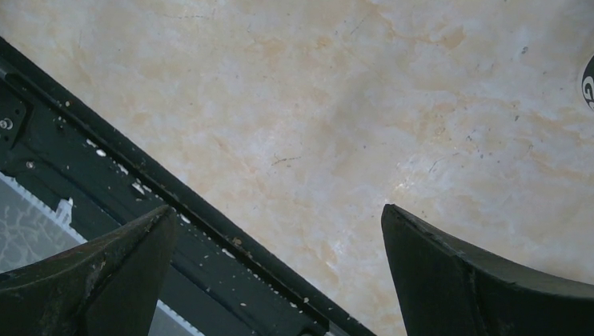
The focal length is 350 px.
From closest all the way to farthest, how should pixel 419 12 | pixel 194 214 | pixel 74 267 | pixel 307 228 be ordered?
pixel 74 267, pixel 419 12, pixel 307 228, pixel 194 214

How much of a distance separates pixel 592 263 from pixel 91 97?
53.6cm

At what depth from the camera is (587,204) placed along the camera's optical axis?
0.312 m

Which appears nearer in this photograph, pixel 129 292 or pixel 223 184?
pixel 129 292

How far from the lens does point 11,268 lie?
467 millimetres

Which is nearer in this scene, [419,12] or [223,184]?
[419,12]

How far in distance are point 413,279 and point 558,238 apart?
0.961 feet

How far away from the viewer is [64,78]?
1.254ft

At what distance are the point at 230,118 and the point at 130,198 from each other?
0.531 feet

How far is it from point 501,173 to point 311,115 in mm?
183

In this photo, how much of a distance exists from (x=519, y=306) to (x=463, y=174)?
0.939 feet

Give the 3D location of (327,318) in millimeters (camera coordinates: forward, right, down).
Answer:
(404, 35, 175)

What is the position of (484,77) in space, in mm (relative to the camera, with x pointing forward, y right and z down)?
(302, 163, -79)

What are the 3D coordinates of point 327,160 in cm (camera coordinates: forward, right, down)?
(34.8, 3.0, -0.8)

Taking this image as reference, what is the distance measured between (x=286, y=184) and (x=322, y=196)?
0.039 m

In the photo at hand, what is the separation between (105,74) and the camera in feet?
1.218

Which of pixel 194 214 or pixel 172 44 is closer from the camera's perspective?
pixel 172 44

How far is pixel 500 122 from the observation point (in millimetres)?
309

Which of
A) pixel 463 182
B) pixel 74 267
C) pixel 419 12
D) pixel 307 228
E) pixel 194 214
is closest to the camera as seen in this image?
pixel 74 267

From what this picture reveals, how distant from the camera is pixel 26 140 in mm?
410

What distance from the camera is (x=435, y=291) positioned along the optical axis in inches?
3.93

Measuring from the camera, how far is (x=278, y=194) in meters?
0.368

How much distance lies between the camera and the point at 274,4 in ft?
1.048
